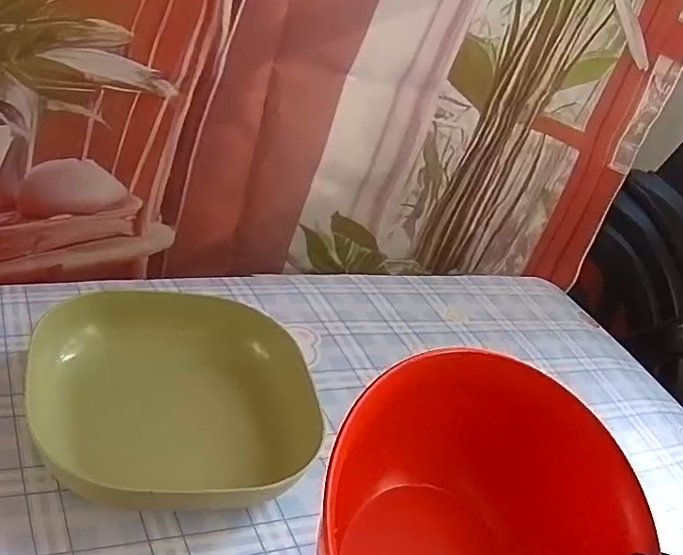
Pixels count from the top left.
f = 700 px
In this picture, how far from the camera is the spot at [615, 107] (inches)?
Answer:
27.2 in.
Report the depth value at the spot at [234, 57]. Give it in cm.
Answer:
50.5 cm.
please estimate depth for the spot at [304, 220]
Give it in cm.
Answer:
63.0 cm.
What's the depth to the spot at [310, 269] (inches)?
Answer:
26.2 in.
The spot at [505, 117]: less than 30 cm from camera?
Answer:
No.
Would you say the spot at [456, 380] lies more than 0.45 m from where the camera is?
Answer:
No.
